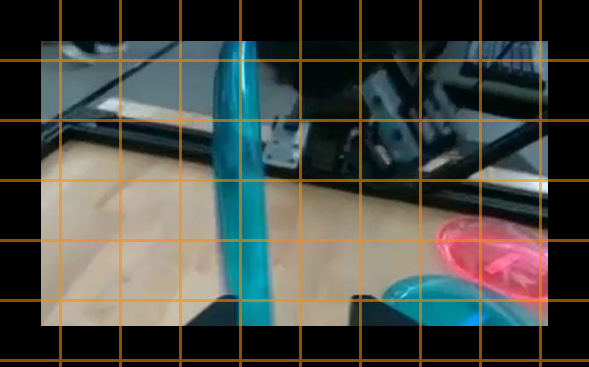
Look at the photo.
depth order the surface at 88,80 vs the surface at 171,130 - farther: the surface at 88,80
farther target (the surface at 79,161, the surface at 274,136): the surface at 274,136
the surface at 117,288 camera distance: 456 mm
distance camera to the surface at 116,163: 675 mm
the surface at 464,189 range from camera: 725 mm
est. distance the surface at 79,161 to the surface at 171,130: 143 mm
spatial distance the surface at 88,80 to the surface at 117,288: 3577 mm
